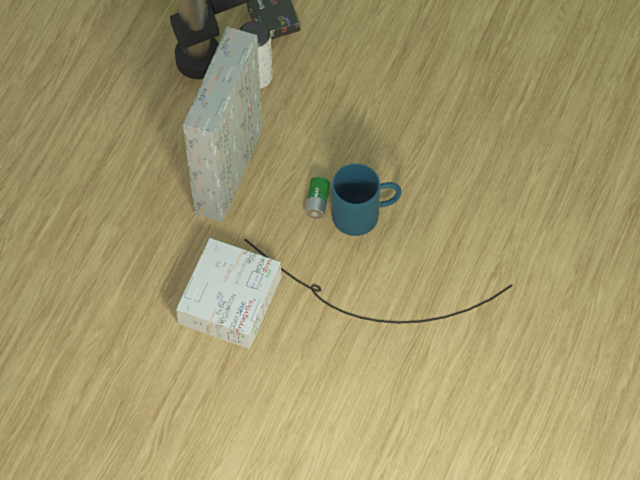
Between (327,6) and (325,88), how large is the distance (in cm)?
16.9

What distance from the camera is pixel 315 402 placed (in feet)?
9.345

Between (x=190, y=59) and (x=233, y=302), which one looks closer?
(x=233, y=302)

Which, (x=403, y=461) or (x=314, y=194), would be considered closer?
(x=403, y=461)

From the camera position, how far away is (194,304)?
2.867 metres

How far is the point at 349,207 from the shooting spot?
9.521 feet

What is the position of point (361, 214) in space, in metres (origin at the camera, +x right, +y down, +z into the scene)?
(0.066, -0.041, 2.921)

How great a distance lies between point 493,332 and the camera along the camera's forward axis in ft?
9.525

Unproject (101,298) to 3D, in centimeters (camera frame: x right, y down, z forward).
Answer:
(-34.9, 9.3, 293.3)

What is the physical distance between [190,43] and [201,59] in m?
0.072

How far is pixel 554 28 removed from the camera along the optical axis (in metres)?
3.172

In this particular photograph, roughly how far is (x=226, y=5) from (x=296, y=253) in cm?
43.7

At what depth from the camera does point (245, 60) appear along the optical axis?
2810 millimetres

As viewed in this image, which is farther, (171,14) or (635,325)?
(171,14)

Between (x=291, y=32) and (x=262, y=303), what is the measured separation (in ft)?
1.790

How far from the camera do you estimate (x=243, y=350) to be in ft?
9.481

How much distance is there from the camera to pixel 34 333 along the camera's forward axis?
114.35 inches
